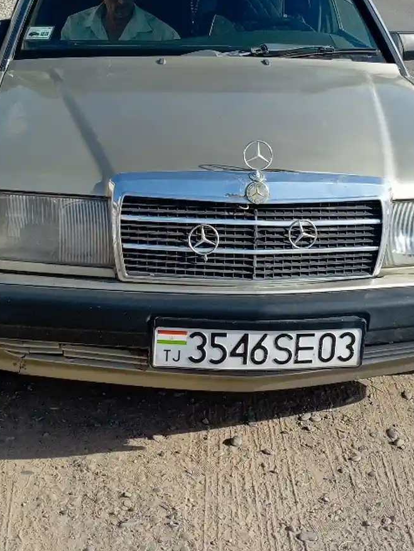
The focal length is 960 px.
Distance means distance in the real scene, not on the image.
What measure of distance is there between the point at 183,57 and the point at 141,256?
1307 mm

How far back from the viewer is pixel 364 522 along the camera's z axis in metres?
2.80

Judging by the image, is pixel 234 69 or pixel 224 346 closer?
pixel 224 346

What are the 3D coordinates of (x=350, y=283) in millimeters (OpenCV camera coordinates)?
(423, 22, 2857)

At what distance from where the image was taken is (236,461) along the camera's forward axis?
3067 millimetres

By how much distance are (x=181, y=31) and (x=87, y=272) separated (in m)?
1.60

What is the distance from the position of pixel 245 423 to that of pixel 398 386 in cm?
62

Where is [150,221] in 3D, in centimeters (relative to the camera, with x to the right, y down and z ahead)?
(-16, -16, 276)

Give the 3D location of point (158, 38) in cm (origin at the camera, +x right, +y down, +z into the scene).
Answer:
(-21, -100, 397)

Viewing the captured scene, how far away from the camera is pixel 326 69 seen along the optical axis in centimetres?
375

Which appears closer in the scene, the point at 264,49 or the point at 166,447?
the point at 166,447

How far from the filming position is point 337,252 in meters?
2.84

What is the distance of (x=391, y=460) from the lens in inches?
122

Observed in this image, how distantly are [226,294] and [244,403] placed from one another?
718 millimetres

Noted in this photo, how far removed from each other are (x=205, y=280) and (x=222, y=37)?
1.56 meters

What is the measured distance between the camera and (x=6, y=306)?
281cm

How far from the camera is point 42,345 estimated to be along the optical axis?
9.53ft

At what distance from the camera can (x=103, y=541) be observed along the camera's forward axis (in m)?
2.69

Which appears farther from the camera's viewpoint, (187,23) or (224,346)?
(187,23)

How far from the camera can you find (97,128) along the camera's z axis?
3.04 meters

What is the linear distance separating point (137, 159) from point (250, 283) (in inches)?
19.6
